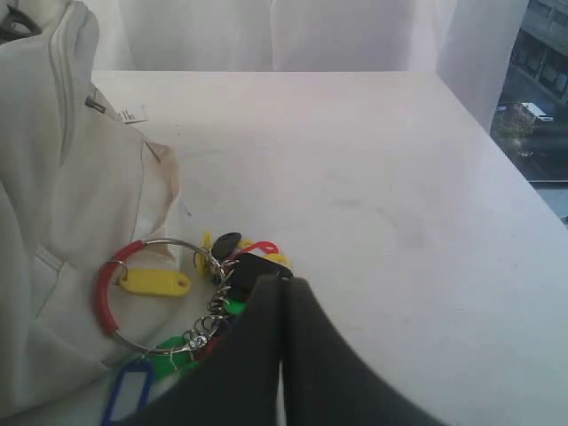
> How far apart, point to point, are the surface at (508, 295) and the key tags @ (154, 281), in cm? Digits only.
26.8
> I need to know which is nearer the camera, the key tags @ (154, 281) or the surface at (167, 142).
key tags @ (154, 281)
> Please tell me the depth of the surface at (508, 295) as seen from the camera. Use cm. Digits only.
34.0
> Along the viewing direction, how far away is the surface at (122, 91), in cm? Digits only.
66.1
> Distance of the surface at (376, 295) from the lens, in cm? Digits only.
33.9
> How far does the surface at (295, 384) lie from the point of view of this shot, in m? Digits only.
0.073
